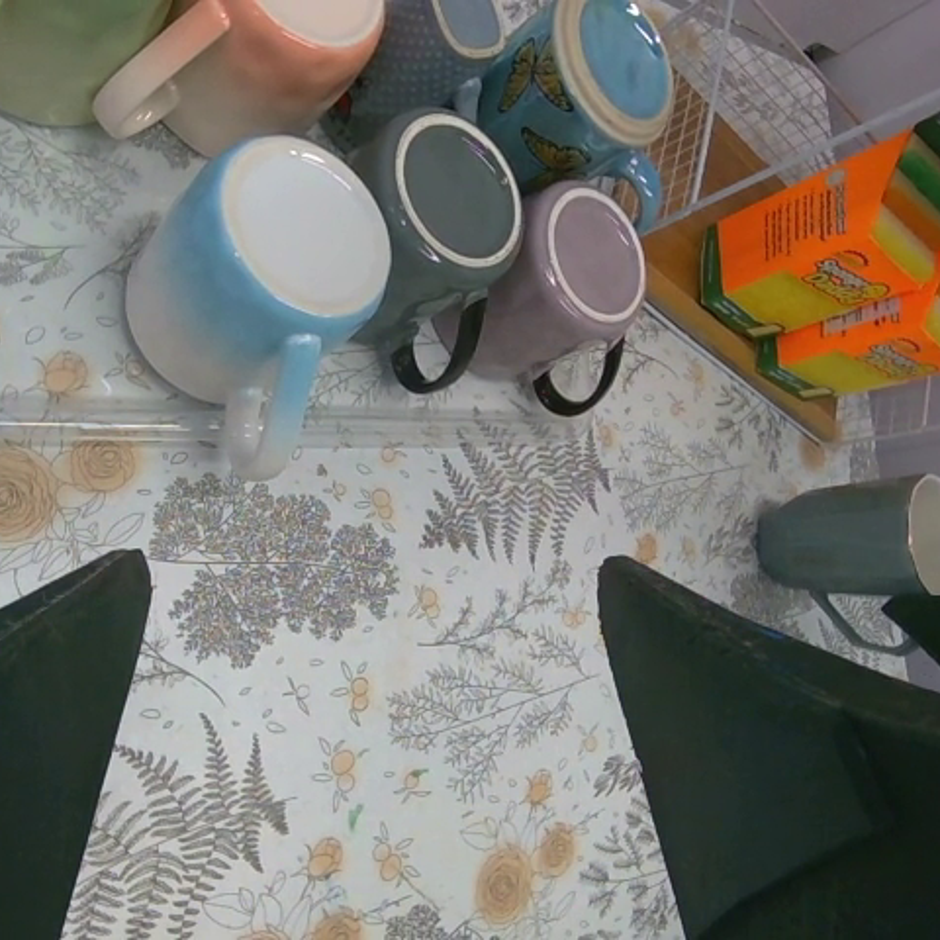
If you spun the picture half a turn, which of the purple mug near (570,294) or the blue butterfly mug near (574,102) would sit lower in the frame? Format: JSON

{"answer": "the blue butterfly mug"}

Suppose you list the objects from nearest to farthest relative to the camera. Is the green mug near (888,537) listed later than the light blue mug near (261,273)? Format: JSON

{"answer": "yes"}

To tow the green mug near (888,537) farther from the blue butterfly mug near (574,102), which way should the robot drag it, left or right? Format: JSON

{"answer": "right"}

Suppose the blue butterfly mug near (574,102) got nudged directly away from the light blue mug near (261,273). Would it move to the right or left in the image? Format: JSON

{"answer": "right"}

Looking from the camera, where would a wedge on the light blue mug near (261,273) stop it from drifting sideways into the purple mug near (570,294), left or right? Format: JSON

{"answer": "right"}

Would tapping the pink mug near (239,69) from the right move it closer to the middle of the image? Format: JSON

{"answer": "no"}

